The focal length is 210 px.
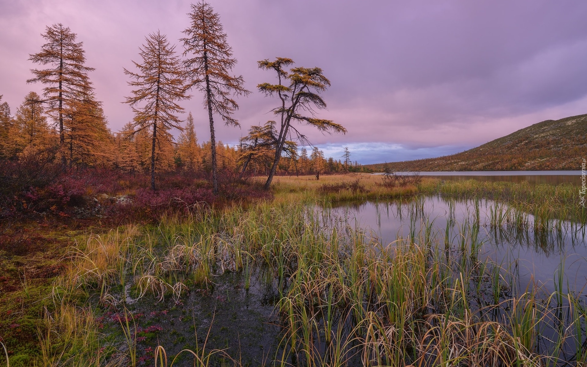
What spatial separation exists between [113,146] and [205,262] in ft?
129

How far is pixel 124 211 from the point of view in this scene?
968cm

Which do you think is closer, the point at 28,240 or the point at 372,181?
the point at 28,240

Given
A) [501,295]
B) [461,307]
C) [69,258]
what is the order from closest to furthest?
[461,307], [501,295], [69,258]

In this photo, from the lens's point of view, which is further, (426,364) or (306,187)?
(306,187)

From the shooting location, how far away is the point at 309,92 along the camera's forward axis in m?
17.8

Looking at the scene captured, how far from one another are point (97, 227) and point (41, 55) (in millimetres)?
20995

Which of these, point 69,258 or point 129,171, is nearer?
point 69,258

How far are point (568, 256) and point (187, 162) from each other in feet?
146

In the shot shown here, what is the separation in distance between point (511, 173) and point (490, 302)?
2274 inches

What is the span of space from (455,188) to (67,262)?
23.9 metres

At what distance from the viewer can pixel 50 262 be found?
5078 millimetres

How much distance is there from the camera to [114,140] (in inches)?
1716

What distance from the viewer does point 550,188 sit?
14477 millimetres

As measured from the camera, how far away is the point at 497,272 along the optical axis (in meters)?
3.98

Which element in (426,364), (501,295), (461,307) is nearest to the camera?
(426,364)

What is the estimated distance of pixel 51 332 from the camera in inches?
116

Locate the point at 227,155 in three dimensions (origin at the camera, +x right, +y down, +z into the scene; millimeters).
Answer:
(-18274, -7710, 59781)

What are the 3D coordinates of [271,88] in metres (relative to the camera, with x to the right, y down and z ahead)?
(-1.80, -7.71, 17.38)

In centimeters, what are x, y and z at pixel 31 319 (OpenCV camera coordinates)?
(-384, 199, 314)

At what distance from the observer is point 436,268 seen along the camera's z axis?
3.96 m

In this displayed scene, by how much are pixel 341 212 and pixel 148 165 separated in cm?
2985

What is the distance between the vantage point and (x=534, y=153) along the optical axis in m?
50.7
